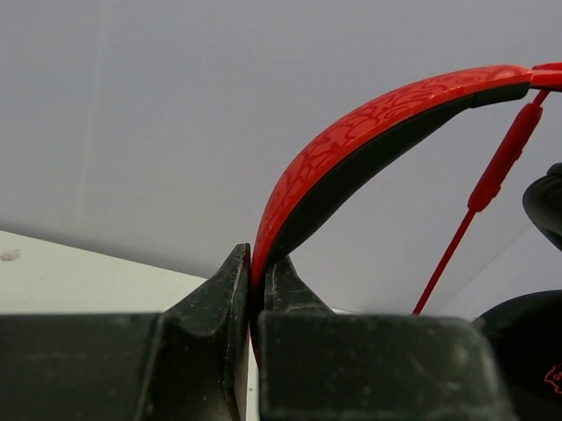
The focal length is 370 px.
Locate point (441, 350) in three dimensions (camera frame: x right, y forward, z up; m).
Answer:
(0.015, 0.033, -0.013)

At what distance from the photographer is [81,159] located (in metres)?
0.578

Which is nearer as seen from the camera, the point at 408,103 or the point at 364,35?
the point at 408,103

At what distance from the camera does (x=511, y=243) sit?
0.732 meters

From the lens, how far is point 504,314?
6.78 inches

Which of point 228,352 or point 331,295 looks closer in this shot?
point 228,352

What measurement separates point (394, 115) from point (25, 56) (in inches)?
22.25

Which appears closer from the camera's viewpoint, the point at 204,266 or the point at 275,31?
the point at 275,31

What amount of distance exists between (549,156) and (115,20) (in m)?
0.698

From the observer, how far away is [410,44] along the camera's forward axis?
498 mm

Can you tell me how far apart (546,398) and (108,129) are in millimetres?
583

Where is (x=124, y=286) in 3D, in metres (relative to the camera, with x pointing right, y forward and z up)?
(-0.287, 0.660, -0.139)

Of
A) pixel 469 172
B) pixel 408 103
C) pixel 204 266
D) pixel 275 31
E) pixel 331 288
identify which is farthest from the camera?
pixel 331 288

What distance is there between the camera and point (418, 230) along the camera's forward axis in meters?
0.701

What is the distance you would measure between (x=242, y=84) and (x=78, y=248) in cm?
45.3

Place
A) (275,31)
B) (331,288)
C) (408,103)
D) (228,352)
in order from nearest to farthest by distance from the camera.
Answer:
(228,352)
(408,103)
(275,31)
(331,288)

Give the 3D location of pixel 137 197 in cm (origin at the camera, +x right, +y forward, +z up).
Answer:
(-24.9, 62.8, 2.2)

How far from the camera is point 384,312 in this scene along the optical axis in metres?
0.854

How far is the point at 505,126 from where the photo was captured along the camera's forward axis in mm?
575

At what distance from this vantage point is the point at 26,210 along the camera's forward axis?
0.632 meters

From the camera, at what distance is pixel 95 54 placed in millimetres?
483

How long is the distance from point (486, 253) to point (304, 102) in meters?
0.505

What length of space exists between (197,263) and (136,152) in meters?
0.261
